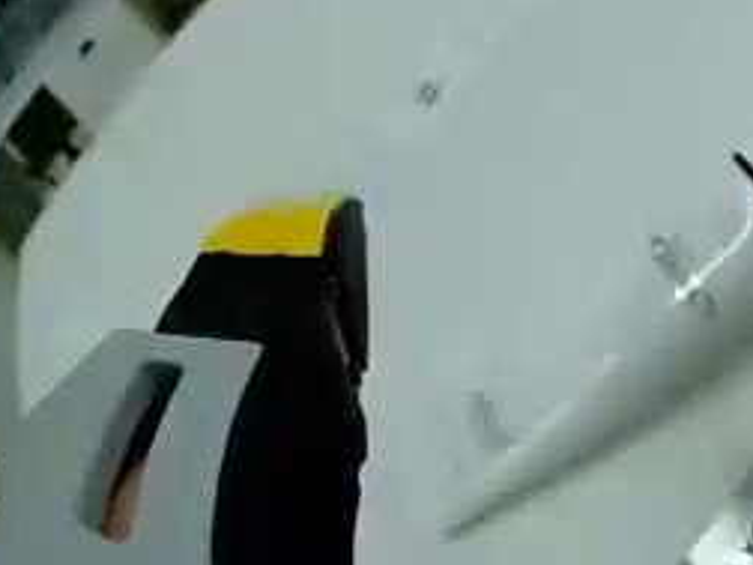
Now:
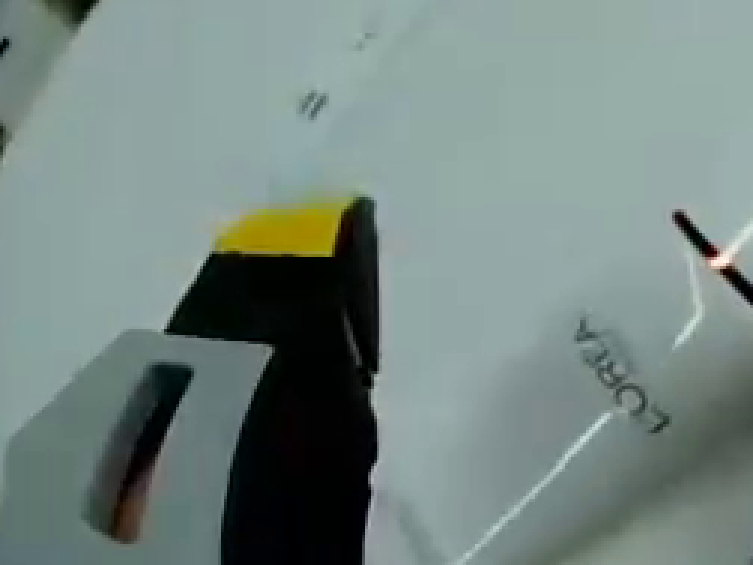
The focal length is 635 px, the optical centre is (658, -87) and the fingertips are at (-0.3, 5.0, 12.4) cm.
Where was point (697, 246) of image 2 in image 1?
out of view
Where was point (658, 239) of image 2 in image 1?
[717, 183]
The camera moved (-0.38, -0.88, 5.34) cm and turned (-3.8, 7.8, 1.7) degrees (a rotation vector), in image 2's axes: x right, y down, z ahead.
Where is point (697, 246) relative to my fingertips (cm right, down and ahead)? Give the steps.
Match in image 1: out of view, so can't triangulate
Estimated depth ≈ 14.5 cm
Right of the camera ≈ 1.0 cm
Down from the camera ≈ 8.4 cm
Offset = (right, down, depth) - fingertips = (1.0, 8.4, 14.5) - (-0.3, 5.0, 12.4) = (1.3, 3.4, 2.1) cm
Between the fingers? no
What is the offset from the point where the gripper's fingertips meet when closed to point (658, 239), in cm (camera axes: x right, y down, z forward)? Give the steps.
Match in image 1: (717, 183)
Lens distortion: too large to triangulate
Estimated depth ≈ 15.1 cm
Right of the camera ≈ 0.0 cm
Down from the camera ≈ 8.5 cm
Offset = (right, down, depth) - fingertips = (0.0, 8.5, 15.1) - (-0.3, 5.0, 12.4) = (0.3, 3.5, 2.7) cm
Between the fingers? no
